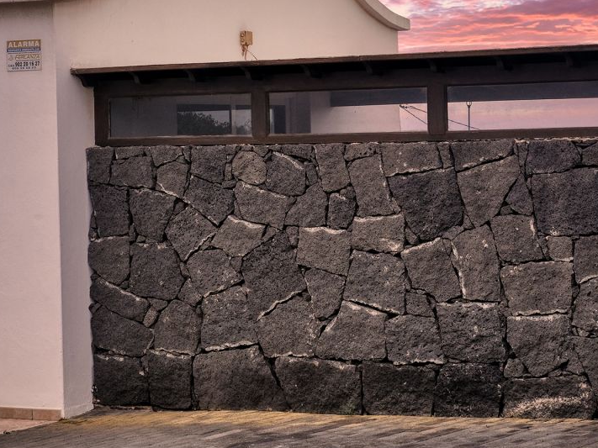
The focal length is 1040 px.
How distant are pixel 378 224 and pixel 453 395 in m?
1.58

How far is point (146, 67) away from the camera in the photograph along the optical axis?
9.61m

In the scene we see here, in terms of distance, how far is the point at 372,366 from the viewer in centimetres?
898

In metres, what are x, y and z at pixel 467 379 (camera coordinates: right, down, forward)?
(1.41, 1.30, 8.67)

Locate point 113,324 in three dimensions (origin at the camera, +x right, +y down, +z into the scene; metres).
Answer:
(-1.78, 0.96, 10.04)

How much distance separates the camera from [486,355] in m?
8.60

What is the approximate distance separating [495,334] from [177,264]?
10.0 feet

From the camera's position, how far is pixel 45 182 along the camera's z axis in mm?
9749

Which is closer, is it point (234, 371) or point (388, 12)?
point (234, 371)

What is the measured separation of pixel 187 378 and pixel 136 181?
1.91m

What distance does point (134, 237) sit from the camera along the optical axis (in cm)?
994

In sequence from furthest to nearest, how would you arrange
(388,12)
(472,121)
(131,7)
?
(388,12) > (131,7) > (472,121)

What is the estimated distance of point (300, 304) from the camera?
364 inches

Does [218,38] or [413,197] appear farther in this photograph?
[218,38]

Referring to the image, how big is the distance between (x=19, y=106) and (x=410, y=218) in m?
3.84

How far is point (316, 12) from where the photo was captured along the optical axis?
48.6ft

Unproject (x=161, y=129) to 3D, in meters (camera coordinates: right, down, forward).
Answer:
(-1.32, -0.91, 10.05)

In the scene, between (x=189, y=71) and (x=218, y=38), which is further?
(x=218, y=38)

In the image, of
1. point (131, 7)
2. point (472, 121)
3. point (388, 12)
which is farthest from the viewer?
point (388, 12)

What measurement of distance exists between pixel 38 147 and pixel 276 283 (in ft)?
8.47

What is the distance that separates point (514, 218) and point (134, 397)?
406cm

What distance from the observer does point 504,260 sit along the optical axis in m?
8.53

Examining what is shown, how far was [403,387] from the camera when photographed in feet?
29.1
